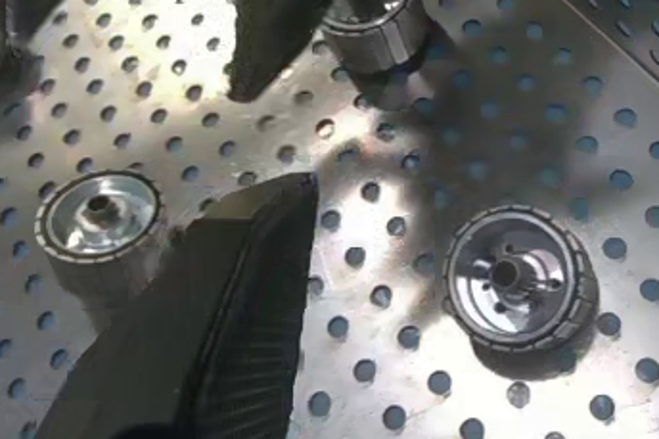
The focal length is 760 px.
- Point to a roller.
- (520, 277)
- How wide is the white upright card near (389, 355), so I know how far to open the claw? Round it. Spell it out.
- not in this picture
